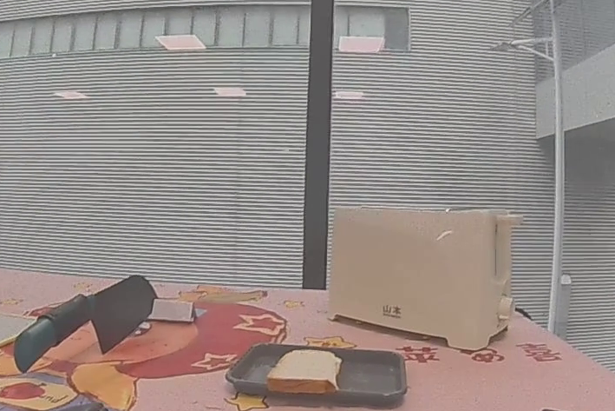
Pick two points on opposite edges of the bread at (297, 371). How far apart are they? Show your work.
Physical span ≈ 5.8 cm
Edge pixels: (271, 371), (338, 371)
Span in pixels = 338 - 271 = 67 px
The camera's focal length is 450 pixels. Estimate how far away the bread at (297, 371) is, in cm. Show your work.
Depth = focal length × physical span / span in pixels = 450 × 5.8 / 67 = 39.0 cm
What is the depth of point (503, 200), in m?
1.572
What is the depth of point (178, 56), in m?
1.612
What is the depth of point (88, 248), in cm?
162.3
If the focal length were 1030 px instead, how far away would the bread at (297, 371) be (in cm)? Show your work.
Depth = focal length × physical span / span in pixels = 1030 × 5.8 / 67 = 89.2 cm
